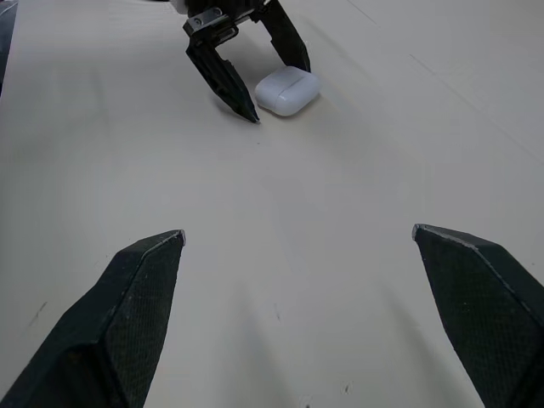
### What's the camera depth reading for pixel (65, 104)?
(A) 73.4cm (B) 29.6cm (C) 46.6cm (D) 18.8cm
B

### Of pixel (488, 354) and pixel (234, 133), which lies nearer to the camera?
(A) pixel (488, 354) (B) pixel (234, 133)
A

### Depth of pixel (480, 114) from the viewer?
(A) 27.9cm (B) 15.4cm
A

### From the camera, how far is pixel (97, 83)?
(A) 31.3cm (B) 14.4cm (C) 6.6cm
A

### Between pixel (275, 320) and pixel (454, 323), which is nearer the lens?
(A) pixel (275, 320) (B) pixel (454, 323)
B

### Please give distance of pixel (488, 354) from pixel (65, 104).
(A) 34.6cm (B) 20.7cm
A

